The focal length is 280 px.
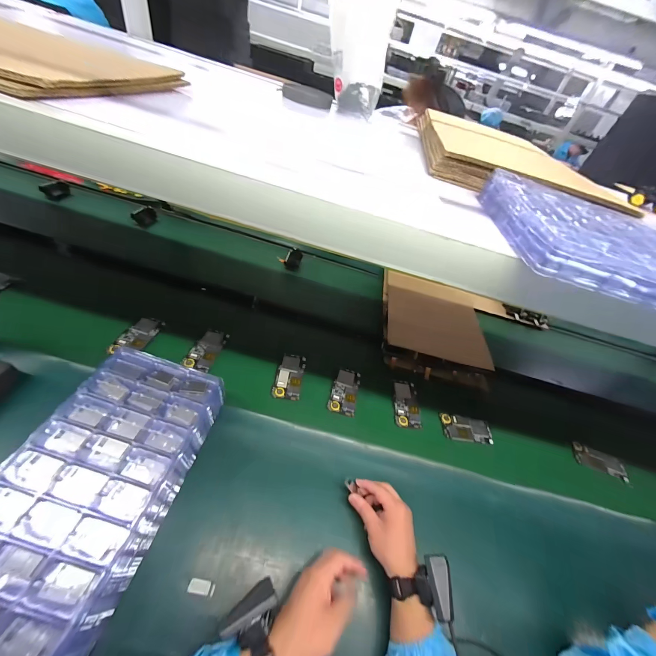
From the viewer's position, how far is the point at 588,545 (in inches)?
21.57

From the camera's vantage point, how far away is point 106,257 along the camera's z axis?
2.771ft

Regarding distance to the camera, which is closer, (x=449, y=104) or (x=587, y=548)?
(x=587, y=548)

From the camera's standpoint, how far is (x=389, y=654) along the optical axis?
0.379 meters

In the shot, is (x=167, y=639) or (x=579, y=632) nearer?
(x=167, y=639)

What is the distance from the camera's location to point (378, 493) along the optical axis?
48.5cm

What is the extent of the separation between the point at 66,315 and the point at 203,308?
500 millimetres

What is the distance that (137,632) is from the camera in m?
0.365

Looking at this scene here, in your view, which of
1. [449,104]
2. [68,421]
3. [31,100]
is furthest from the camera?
[449,104]

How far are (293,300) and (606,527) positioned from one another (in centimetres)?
93.6

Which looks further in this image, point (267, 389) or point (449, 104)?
point (449, 104)

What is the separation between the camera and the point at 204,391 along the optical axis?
51.8cm

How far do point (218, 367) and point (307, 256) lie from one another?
0.518 m

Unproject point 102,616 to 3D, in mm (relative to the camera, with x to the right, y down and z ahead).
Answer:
(-285, 365, 356)

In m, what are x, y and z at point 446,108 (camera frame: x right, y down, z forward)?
(0.400, -0.737, 0.948)

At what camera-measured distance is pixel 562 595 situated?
502 millimetres

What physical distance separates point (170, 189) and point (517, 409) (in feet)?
3.305

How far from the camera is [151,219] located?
96.7 cm

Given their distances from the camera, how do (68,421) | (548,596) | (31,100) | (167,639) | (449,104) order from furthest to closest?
(449,104)
(548,596)
(68,421)
(167,639)
(31,100)

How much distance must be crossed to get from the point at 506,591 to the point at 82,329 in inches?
46.98

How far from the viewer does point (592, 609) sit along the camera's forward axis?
499 millimetres

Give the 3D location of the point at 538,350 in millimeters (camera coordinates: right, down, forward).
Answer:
(819, 87, 1094)

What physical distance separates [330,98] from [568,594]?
3.626 feet
